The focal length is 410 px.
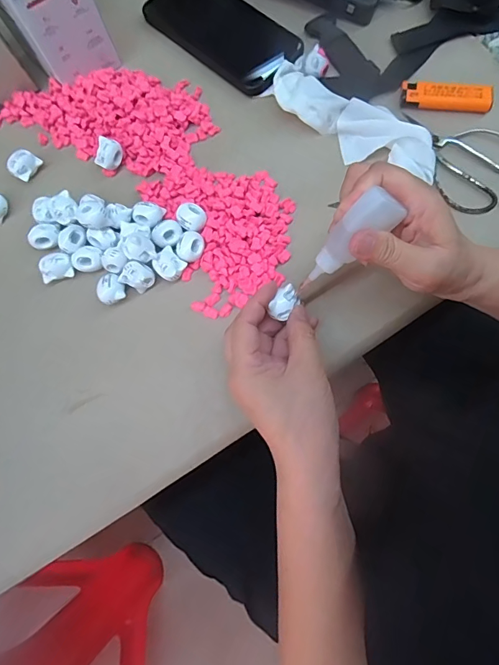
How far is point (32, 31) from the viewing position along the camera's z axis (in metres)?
0.333

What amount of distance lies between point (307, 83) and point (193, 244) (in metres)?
0.182

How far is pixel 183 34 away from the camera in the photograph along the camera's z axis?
389 millimetres

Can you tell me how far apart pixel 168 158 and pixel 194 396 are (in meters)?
0.215

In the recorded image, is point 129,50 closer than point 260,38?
No

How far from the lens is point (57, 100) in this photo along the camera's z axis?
0.385m

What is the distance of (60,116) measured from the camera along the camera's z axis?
0.383 metres

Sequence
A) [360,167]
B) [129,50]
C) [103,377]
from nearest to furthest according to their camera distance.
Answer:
[360,167] < [103,377] < [129,50]

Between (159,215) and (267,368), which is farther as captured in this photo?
(159,215)

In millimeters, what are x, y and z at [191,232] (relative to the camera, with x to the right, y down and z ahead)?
(-48, -86, 341)

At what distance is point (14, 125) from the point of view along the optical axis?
39.5 centimetres

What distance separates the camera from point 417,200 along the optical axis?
23.9cm

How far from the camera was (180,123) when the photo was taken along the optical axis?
1.227 ft

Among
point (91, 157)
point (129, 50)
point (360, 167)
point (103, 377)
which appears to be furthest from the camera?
point (129, 50)

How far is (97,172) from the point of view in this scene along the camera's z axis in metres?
0.383

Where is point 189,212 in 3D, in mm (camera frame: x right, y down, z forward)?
(-49, -101, 337)

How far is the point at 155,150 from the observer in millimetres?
369

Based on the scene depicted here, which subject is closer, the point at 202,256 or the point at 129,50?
the point at 202,256

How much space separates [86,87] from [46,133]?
0.058 metres

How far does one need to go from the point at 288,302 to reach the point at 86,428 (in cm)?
18.3

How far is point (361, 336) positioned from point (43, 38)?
0.369 meters

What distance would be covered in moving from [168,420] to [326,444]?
0.424 feet

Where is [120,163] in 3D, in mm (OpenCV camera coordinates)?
(-117, -157, 372)
